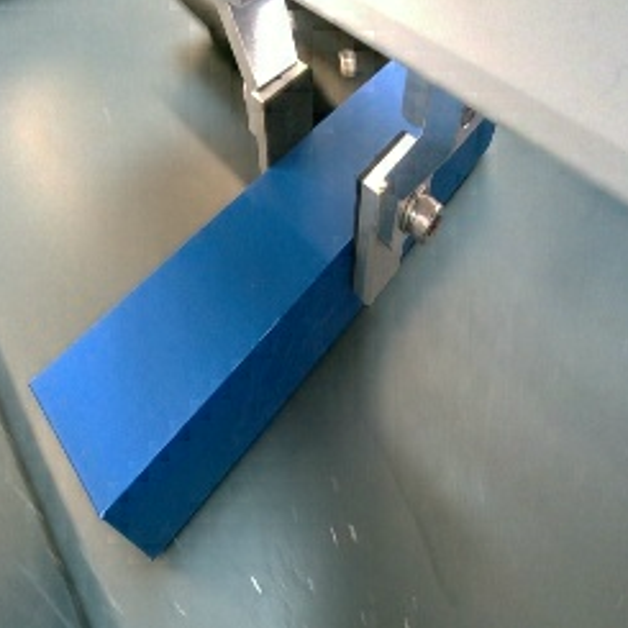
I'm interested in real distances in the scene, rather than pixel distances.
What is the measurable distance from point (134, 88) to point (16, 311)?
12.5cm

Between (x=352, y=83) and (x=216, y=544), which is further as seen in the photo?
(x=352, y=83)

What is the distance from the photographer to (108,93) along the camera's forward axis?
0.233 metres

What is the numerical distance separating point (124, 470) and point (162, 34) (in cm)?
24.2

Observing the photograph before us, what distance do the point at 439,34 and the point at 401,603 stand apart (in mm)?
110

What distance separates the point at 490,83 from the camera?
67 mm

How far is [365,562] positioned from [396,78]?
0.471 feet

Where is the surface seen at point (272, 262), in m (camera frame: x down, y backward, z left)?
(-0.012, -0.126, 0.013)

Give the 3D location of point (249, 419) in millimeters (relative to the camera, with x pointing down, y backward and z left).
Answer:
(26, -131, 21)

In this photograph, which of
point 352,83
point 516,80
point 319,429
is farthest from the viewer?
point 352,83

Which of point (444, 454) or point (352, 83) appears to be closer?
point (444, 454)

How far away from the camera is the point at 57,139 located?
21.4cm

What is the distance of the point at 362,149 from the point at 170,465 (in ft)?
0.346

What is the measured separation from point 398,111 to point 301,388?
0.091m

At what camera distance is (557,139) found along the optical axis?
0.203ft

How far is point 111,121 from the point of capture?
8.70 inches

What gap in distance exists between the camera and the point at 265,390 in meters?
0.129

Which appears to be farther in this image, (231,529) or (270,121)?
(270,121)

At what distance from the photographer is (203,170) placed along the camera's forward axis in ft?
0.660

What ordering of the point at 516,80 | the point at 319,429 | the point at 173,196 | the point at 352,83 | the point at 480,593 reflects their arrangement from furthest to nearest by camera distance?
the point at 352,83 > the point at 173,196 > the point at 319,429 > the point at 480,593 > the point at 516,80

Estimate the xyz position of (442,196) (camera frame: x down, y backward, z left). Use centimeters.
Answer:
(-4.0, -18.0, -5.7)

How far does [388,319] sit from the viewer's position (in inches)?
6.32

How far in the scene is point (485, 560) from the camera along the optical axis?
0.396 feet
